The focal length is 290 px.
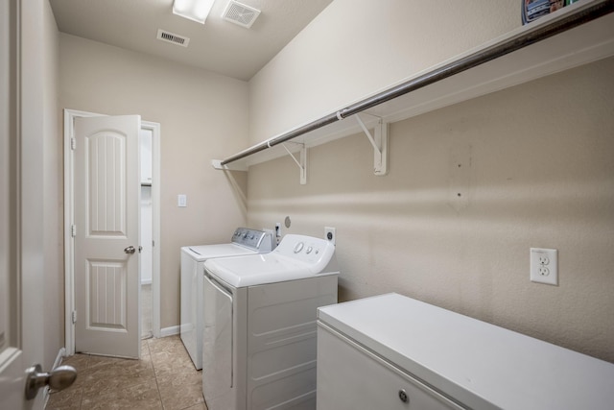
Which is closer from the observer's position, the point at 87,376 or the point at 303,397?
the point at 303,397

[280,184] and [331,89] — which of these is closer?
[331,89]

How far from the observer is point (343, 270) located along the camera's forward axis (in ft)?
6.08

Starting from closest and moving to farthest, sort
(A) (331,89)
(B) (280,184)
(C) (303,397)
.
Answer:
(C) (303,397), (A) (331,89), (B) (280,184)

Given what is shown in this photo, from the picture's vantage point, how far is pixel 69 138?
7.81ft

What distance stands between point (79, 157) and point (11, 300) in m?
2.41

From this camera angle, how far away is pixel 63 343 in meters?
2.36

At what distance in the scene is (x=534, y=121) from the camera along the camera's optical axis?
1021 millimetres

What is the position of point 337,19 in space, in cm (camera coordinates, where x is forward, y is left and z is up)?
(195, -21, 127)

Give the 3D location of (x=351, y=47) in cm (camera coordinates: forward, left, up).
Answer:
(182, -28, 100)

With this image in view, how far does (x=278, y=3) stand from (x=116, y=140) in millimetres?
1708

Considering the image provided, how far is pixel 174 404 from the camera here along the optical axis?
6.02ft

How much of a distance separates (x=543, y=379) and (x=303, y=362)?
3.76 feet

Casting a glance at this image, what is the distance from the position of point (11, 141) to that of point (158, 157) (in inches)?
96.0

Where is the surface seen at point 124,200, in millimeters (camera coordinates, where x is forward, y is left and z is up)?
(2410, 1545, 41)

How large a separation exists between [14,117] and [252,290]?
3.62 ft

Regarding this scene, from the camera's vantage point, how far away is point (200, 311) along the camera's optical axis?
7.01ft

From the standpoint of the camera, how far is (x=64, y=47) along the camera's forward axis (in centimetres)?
239

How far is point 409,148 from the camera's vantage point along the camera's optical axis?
1466 millimetres

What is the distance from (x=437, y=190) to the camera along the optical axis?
1324mm

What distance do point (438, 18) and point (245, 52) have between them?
73.6 inches

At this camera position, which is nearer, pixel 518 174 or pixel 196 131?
pixel 518 174

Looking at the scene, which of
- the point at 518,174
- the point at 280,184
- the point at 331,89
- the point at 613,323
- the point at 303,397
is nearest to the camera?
the point at 613,323
